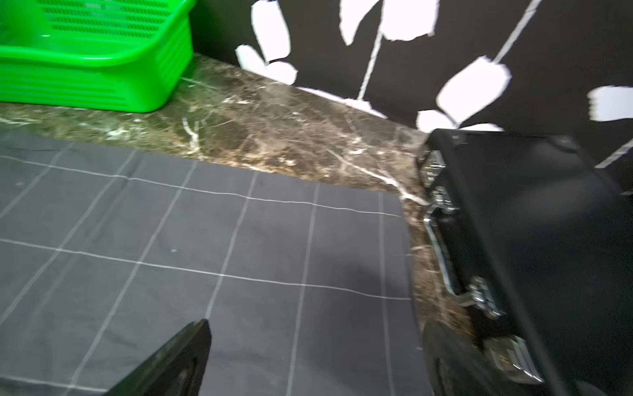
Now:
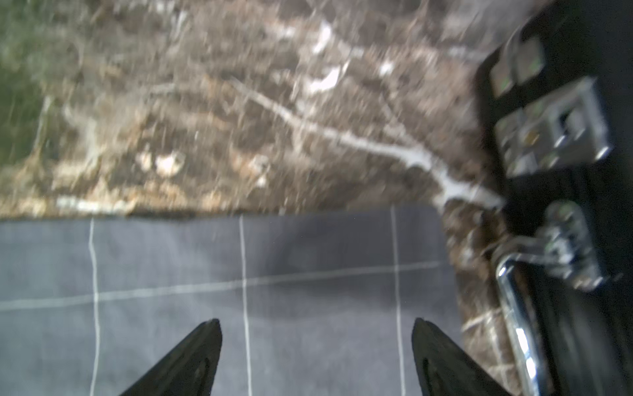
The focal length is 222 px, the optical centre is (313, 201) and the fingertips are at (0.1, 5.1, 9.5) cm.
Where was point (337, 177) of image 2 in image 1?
[358, 181]
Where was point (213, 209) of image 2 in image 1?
[305, 179]
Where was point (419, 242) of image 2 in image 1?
[391, 207]
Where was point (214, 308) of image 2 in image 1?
[299, 210]
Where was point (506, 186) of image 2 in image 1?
[430, 199]
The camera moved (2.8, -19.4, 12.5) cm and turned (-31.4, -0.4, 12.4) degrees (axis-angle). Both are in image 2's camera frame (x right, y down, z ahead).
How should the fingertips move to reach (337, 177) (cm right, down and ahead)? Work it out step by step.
Match in image 1: (358, 181)
Lens distortion: small
With the camera's turn undone = (358, 181) rotated by (31.4, 0.4, -12.4) degrees = (349, 24)
Shift in y = 24 − 177 = -153 px
Pixels from centre = 24 − 201 = -177 px
Depth = (focal length × move down − pixels from centre × move ahead) ÷ shift = (222 × (-19.4) − (-177) × 12.5) ÷ (-153) = (-4306.8 − (-2212.5)) ÷ (-153) = -2094.3 ÷ (-153) = 13.7 cm
Right of the camera = (x − centre x) × depth ÷ focal length = (337 − 313) × 13.7 ÷ 222 = 1.5 cm
Down from the camera = (y − centre y) × depth ÷ focal length = (177 − 201) × 13.7 ÷ 222 = -1.5 cm
Offset = (right, down, depth) − fingertips = (1.5, -1.5, 13.7) − (0.1, 5.1, 9.5) = (1.4, -6.6, 4.2) cm
Between the fingers? no
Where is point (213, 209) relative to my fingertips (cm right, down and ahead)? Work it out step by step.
Match in image 1: (305, 179)
Lens distortion: small
With the camera's turn undone = (305, 179) rotated by (31.4, 0.4, -12.4) degrees = (284, 38)
Shift in y = 38 − 209 = -171 px
Pixels from centre = 38 − 201 = -163 px
Depth = (focal length × move down − pixels from centre × move ahead) ÷ shift = (222 × (-19.4) − (-163) × 12.5) ÷ (-171) = (-4306.8 − (-2037.5)) ÷ (-171) = -2269.3 ÷ (-171) = 13.3 cm
Right of the camera = (x − centre x) × depth ÷ focal length = (213 − 313) × 13.3 ÷ 222 = -6.0 cm
Down from the camera = (y − centre y) × depth ÷ focal length = (209 − 201) × 13.3 ÷ 222 = 0.5 cm
Offset = (right, down, depth) − fingertips = (-6.0, 0.5, 13.3) − (0.1, 5.1, 9.5) = (-6.1, -4.6, 3.8) cm
Between the fingers? no
